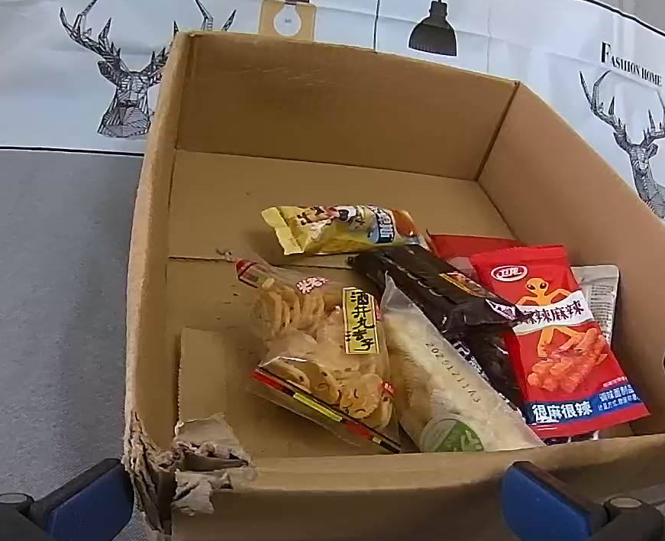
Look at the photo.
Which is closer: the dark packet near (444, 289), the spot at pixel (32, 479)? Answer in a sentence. The spot at pixel (32, 479) is closer to the camera.
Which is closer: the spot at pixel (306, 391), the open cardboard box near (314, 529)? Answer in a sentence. The open cardboard box near (314, 529) is closer to the camera.
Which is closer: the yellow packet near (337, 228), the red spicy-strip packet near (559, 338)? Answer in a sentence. The red spicy-strip packet is closer to the camera.
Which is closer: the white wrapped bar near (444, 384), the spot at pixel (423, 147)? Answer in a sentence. The white wrapped bar near (444, 384) is closer to the camera.
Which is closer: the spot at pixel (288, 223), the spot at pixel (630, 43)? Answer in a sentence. The spot at pixel (288, 223) is closer to the camera.
